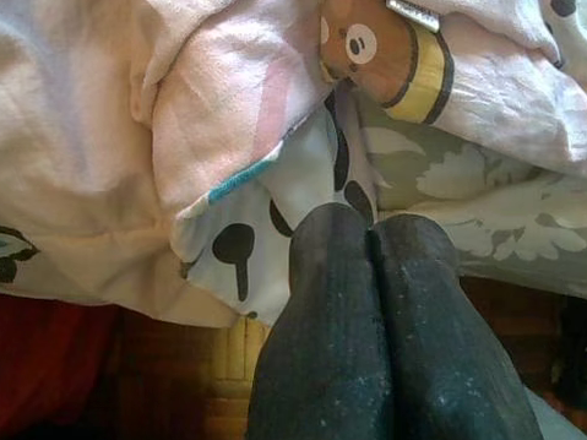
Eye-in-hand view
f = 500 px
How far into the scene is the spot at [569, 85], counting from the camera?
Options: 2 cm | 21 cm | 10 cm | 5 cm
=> 21 cm
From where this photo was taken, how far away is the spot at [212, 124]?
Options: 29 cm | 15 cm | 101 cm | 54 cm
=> 15 cm
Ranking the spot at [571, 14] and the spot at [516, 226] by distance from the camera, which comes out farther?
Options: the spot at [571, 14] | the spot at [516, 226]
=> the spot at [516, 226]
